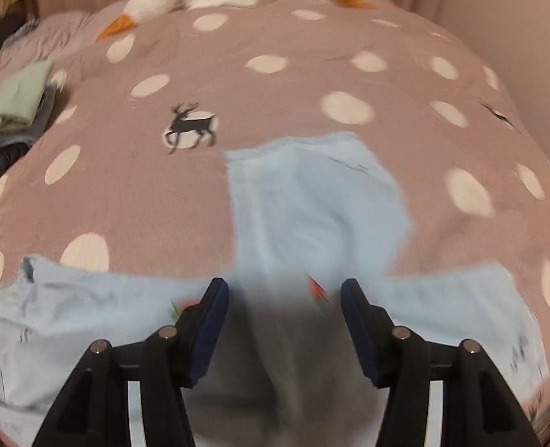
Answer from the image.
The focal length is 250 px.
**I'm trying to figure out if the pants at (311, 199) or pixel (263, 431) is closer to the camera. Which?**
Pixel (263, 431)

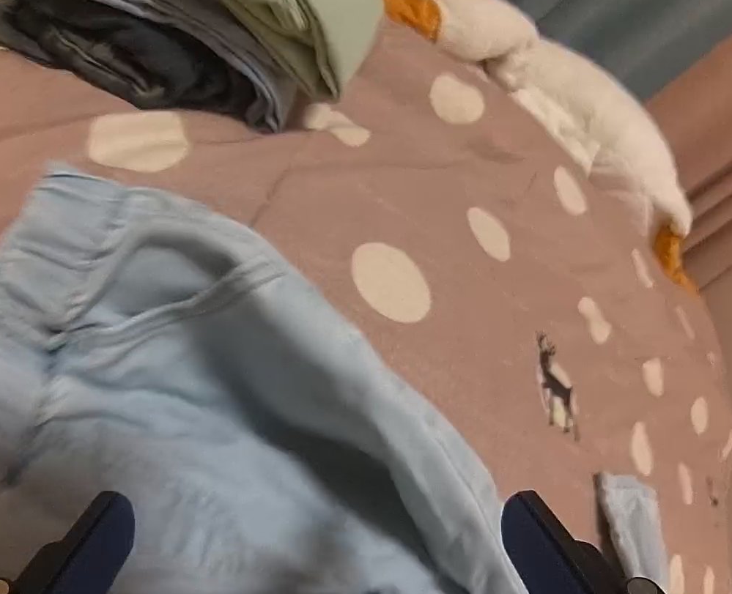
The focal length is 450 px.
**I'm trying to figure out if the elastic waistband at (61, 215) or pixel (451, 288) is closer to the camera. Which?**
The elastic waistband at (61, 215)

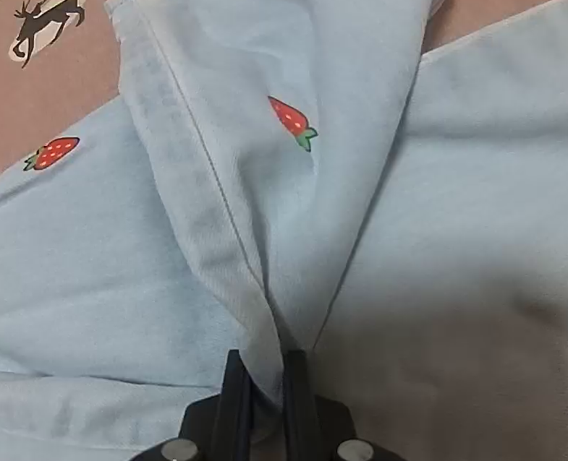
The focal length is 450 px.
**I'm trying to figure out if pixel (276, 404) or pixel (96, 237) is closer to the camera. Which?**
Pixel (276, 404)

